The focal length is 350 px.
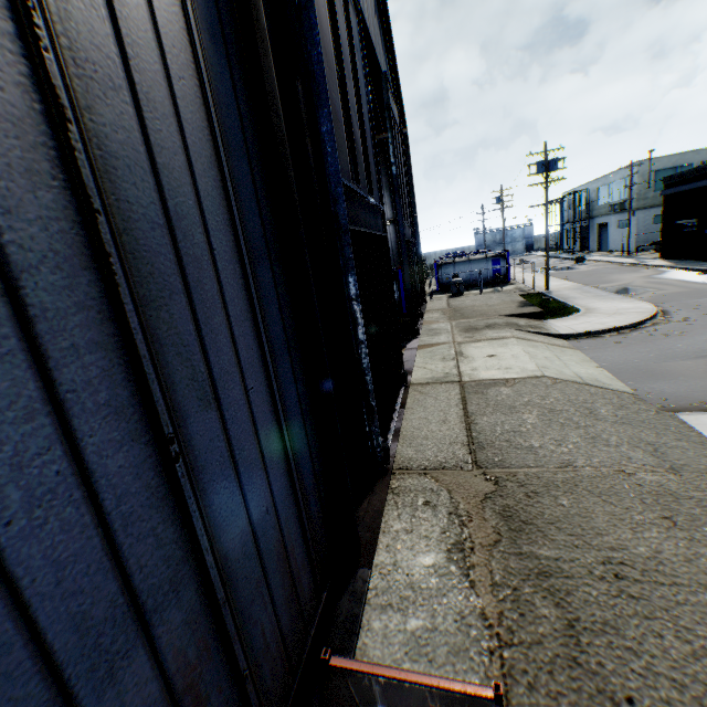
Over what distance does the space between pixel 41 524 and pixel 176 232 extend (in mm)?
1650

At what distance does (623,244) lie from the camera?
1741 inches

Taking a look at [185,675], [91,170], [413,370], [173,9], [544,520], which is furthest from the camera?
[413,370]

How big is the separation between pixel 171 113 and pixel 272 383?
2.10 meters

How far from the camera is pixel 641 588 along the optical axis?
382cm

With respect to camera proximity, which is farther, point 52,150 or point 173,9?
point 173,9

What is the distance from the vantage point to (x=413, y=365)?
12297mm

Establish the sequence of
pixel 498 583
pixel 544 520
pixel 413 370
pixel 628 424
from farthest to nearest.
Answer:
pixel 413 370
pixel 628 424
pixel 544 520
pixel 498 583

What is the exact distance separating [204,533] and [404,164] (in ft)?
70.1

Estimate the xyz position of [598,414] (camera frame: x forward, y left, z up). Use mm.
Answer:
(7559, -5232, -1311)

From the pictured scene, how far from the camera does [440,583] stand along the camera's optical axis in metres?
4.24

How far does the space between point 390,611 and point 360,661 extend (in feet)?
5.81

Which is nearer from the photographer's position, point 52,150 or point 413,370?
point 52,150

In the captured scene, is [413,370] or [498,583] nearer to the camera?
[498,583]

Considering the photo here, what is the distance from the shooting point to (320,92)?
16.5 feet

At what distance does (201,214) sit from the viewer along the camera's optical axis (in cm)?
246

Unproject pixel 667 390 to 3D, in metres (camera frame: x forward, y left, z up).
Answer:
(9.32, -8.29, -0.98)

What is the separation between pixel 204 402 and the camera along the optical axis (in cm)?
233

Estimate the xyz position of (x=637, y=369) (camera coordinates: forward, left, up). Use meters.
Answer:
(10.87, -8.74, -0.49)

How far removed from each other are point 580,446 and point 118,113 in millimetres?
7615

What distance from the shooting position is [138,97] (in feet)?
6.61

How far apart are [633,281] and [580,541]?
28145 mm

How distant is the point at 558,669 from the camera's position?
3232 millimetres
